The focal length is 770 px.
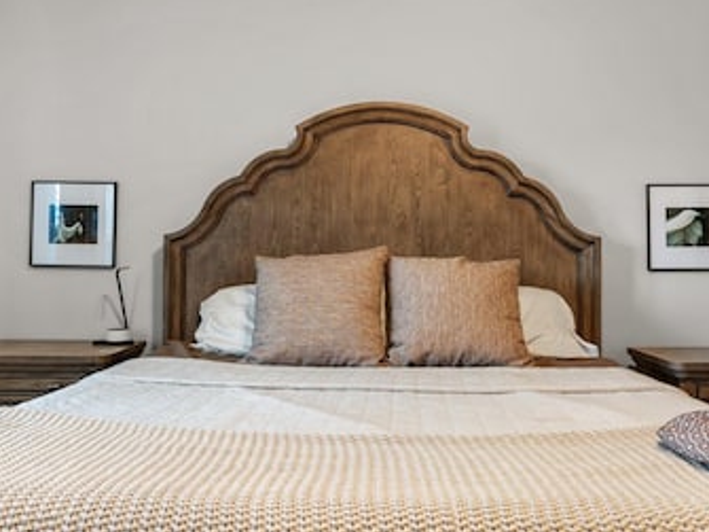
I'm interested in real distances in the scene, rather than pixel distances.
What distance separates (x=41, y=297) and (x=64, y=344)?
330 mm

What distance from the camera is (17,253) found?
3.34 m

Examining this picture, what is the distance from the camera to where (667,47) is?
3260 millimetres

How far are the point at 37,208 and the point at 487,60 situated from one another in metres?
2.02

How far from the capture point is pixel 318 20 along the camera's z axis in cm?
328

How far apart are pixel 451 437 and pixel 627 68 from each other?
2.31m

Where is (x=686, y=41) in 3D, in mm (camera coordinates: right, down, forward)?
(1422, -958, 3260)

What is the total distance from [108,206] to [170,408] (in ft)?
5.63

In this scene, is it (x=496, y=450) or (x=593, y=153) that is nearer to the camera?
(x=496, y=450)

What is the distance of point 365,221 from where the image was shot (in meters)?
3.15

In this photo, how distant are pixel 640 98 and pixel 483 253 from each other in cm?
97

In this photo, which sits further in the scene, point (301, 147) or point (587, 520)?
point (301, 147)

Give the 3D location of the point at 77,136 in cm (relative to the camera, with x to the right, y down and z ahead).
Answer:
(-119, -55, 332)

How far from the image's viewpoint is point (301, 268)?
9.04 ft

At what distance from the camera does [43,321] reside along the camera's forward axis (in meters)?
3.33

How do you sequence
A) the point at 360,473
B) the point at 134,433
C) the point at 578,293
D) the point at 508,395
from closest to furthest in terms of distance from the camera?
the point at 360,473 < the point at 134,433 < the point at 508,395 < the point at 578,293

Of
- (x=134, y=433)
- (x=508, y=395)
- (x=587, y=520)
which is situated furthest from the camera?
(x=508, y=395)

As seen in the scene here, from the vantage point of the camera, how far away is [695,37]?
3.26m

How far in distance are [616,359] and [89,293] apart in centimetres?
228

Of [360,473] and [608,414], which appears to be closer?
[360,473]

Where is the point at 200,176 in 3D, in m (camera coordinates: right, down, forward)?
(-0.66, -0.38, 3.30)

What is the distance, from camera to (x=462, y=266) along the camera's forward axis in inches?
107

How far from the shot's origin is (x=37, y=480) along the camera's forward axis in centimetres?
115
